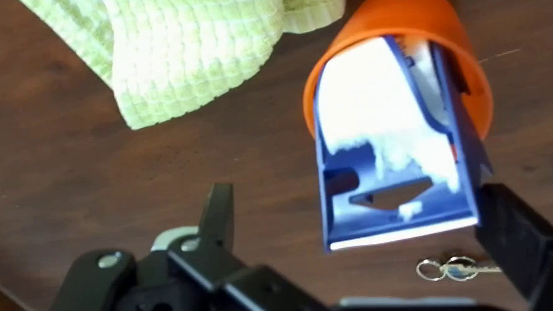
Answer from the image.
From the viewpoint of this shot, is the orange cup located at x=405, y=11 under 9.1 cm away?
Nope
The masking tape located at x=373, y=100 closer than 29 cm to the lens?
Yep
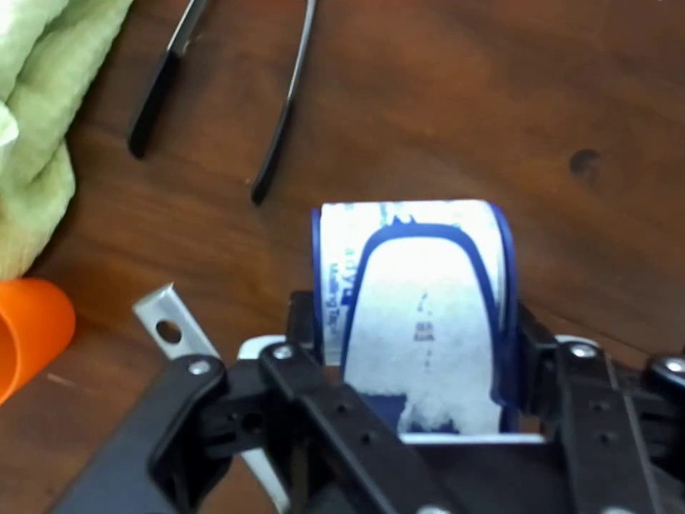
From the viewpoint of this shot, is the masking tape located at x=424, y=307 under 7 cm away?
Nope
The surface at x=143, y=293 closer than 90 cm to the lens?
Yep
